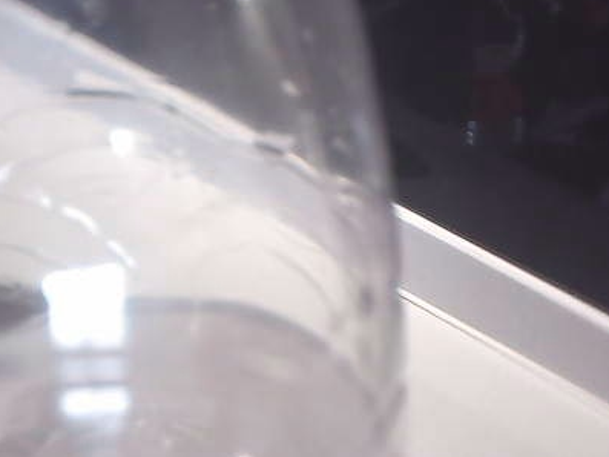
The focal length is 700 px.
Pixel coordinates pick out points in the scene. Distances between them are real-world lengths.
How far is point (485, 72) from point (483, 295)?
0.16 metres

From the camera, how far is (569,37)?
1.543 feet

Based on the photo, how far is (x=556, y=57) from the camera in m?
0.48

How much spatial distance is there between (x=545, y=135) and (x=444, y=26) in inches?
3.97

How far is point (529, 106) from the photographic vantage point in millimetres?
489

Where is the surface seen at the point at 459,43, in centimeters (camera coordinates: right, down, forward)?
(10.3, -12.4, 48.6)

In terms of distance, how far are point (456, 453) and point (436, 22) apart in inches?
11.00

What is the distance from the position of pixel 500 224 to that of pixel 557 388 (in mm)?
127

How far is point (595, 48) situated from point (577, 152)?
2.67 inches

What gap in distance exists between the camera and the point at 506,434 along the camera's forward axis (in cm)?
42.9

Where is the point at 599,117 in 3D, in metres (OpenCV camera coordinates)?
(0.193, -0.073, 0.483)

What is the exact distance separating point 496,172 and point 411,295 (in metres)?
0.11

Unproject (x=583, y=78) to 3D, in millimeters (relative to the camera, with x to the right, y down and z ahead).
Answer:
(181, -97, 477)

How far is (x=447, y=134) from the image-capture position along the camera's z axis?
506 mm

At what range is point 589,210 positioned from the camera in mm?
502

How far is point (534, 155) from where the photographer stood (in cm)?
49.8

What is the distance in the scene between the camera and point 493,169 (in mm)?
507

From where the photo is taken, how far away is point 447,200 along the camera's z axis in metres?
0.52
